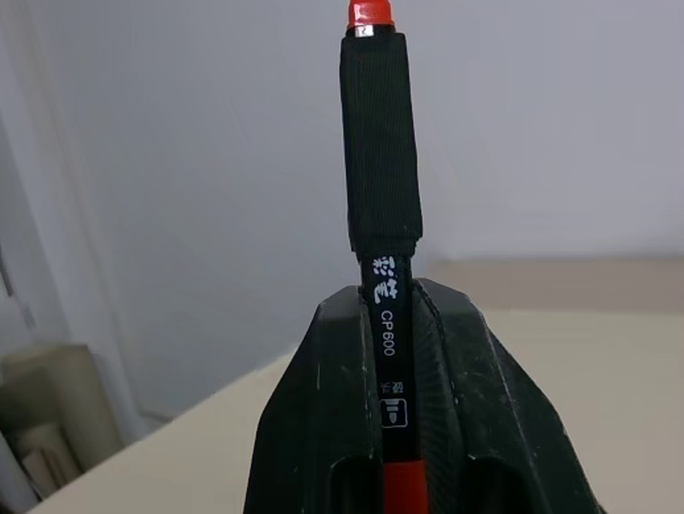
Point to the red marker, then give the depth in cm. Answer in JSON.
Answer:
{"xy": [380, 172], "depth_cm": 9.3}

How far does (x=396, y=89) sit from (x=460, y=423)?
61 mm

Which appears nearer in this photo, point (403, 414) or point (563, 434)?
point (563, 434)

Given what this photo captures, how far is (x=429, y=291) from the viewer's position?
0.090 metres

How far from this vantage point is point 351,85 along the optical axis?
0.095 meters

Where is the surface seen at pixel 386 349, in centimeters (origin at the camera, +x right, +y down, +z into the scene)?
(0.8, 1.6, 9.1)

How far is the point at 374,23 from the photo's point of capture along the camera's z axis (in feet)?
0.317

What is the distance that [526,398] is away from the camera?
6.6cm

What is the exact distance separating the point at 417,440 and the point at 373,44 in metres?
0.071

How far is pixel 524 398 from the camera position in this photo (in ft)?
0.217

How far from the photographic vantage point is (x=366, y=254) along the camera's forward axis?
0.093 m

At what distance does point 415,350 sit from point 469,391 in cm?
2.3

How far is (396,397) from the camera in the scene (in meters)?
0.089

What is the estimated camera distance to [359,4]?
0.098 meters

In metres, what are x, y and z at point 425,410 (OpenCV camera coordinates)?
(0.012, 0.022, 0.073)
